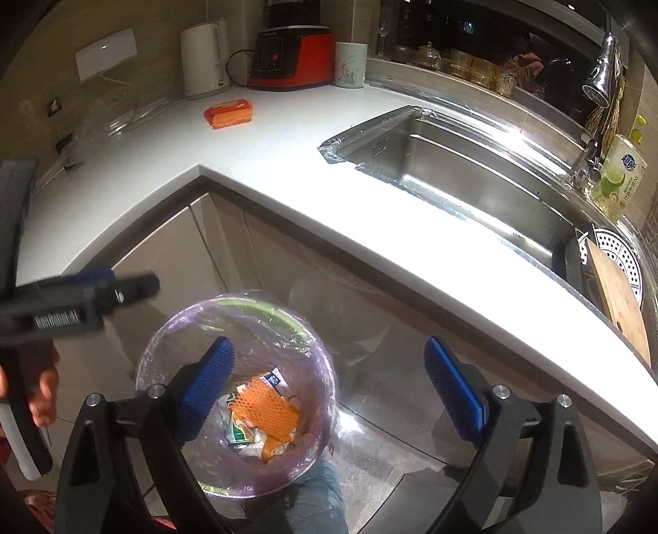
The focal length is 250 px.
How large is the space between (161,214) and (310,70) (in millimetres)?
523

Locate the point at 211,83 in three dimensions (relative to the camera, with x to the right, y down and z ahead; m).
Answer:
(-0.342, -0.548, 0.532)

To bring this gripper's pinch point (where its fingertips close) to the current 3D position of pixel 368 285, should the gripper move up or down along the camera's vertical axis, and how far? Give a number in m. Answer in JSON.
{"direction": "up", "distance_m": 0.022}

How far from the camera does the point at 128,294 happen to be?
12.1 cm

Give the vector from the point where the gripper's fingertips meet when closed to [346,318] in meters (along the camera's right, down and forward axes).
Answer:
(0.023, 0.024, 0.188)

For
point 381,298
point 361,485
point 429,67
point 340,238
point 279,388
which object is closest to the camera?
point 340,238

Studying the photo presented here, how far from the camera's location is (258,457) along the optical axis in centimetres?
35.8

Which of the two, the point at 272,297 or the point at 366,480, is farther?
the point at 366,480

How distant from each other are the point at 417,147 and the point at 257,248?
18.12 inches

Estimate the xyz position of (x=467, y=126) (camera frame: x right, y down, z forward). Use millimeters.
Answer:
(315, -327, 444)

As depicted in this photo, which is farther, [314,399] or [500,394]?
[314,399]

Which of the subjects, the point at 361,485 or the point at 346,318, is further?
the point at 361,485

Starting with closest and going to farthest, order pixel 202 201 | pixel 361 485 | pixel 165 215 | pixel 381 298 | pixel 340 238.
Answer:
pixel 340 238
pixel 381 298
pixel 165 215
pixel 202 201
pixel 361 485

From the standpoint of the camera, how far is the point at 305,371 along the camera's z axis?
30.0cm

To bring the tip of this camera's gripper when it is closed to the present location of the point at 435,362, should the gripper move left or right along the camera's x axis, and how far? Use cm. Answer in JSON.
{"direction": "right", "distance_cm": 4.7}

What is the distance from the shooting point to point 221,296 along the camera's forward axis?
336 millimetres

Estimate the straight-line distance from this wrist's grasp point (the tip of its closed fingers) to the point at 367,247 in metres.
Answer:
0.091

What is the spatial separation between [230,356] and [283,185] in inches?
7.27

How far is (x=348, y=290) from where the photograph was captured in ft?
0.888

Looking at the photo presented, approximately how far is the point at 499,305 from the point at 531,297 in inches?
1.80

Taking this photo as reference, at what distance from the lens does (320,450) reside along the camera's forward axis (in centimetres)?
22.5

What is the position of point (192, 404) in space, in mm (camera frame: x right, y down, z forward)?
(-49, 48, 72)

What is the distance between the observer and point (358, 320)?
30.2cm

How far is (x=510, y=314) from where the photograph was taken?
161 millimetres

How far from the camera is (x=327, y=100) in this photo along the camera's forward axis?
0.459 metres

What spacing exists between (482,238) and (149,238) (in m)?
0.392

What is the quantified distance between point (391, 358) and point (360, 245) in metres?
0.191
